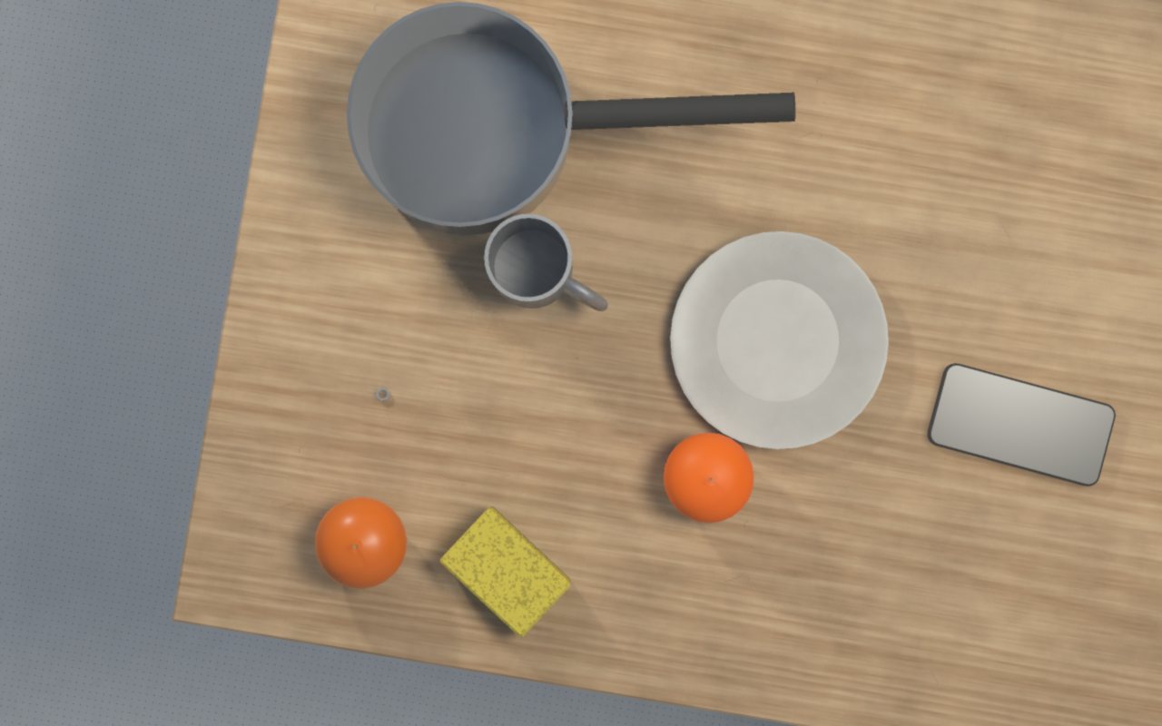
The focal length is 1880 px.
### What depth does the camera see the phone located at (1021, 425) at? No need to be exact. Don't use digits.
one hundred forty-nine centimetres

### Where along the depth axis is the plate located at (779, 339), counting from the camera? No need to be exact. Don't use digits.
one hundred fifty centimetres

### Along the viewing direction, how far away is pixel (533, 556)? No need to be exact. Don't use digits.
one hundred forty-six centimetres

### In this picture, how far from the camera is the sponge located at (506, 571)? No need to be exact. Don't use digits.
one hundred forty-six centimetres

